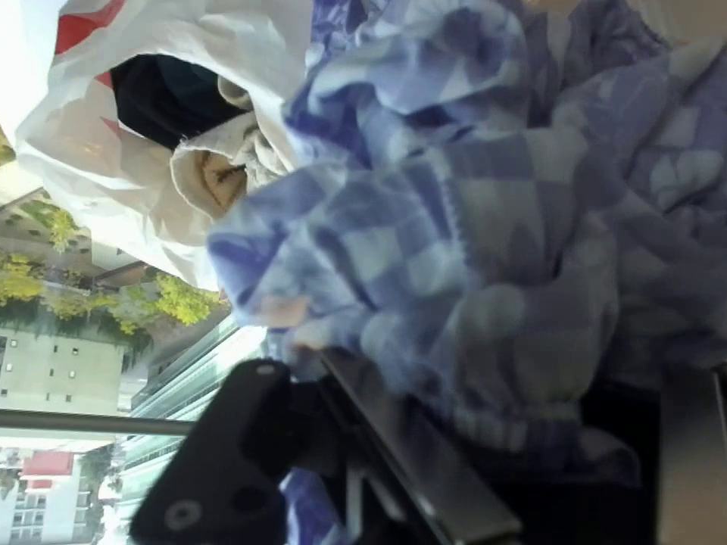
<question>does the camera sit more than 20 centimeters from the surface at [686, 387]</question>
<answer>no</answer>
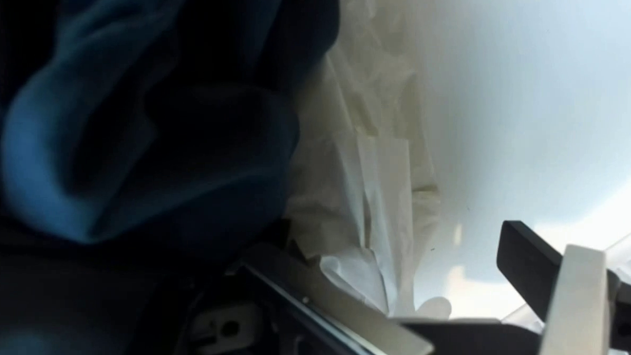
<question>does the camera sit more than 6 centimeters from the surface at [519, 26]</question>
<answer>yes</answer>
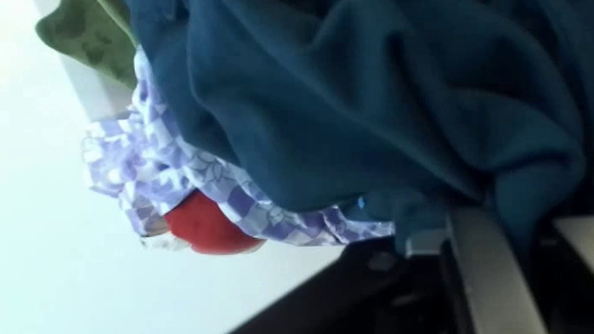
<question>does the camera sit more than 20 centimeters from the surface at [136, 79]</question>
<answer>yes</answer>
